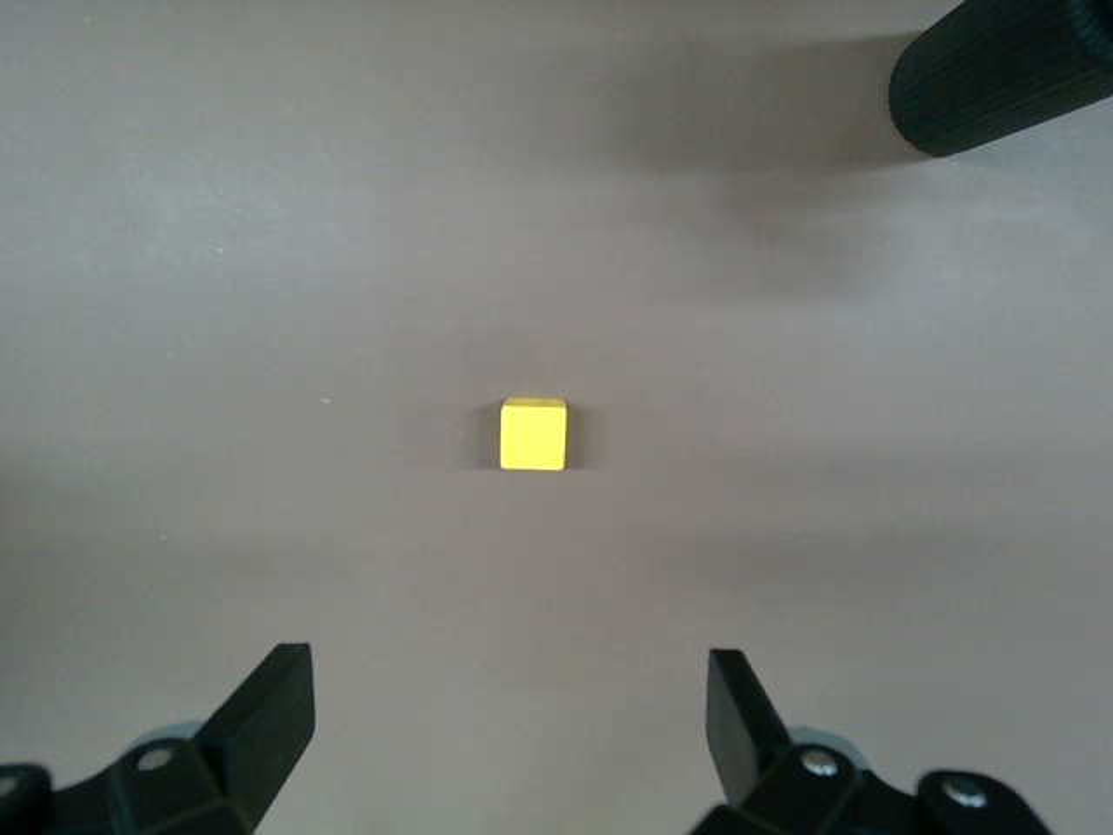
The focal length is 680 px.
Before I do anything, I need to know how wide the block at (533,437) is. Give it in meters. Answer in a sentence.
To grasp the block at (533,437), the gripper must open about 0.054 meters.

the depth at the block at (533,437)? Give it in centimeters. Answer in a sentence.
The block at (533,437) appears at a camera distance of 51.3 centimeters.

